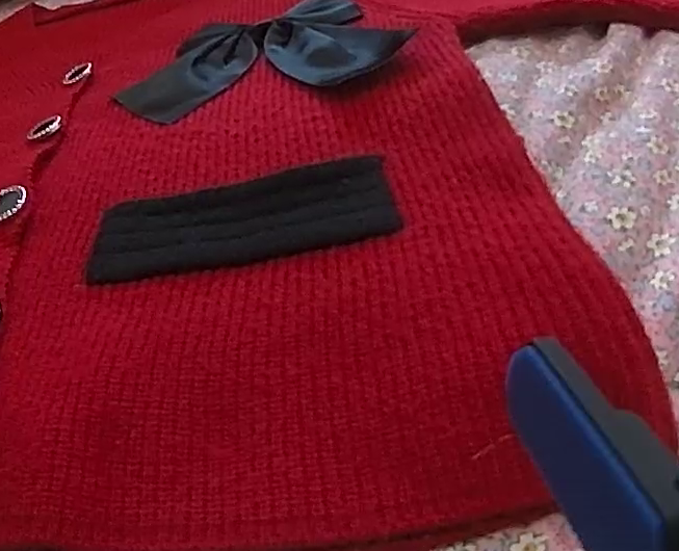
A straight line from the surface at (170, 510) to the surface at (84, 366) would be 60 millimetres long.
Measured from the camera, the surface at (170, 510) is 161 millimetres away.
Of the surface at (399, 421) and the surface at (431, 84), the one in front from the camera's view is the surface at (399, 421).
Measured from the camera, the farther of the surface at (84, 366) and the surface at (551, 126) is the surface at (551, 126).
The segment joining the surface at (315, 500) and the surface at (551, 126) has a length of 188 millimetres.
